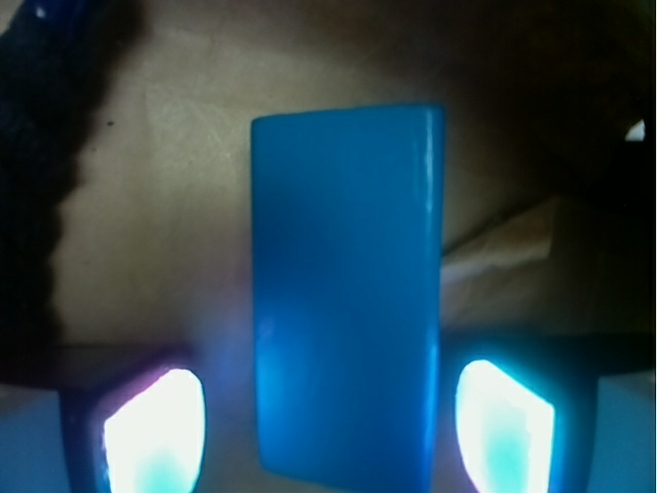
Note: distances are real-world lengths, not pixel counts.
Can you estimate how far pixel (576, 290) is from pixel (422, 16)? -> 0.073 metres.
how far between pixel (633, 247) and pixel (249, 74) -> 0.099 metres.
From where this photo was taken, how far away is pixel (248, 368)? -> 0.070 metres.
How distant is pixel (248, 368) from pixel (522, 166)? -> 0.075 metres.
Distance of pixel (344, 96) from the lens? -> 0.065 metres.
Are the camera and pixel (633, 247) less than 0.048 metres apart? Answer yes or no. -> No.
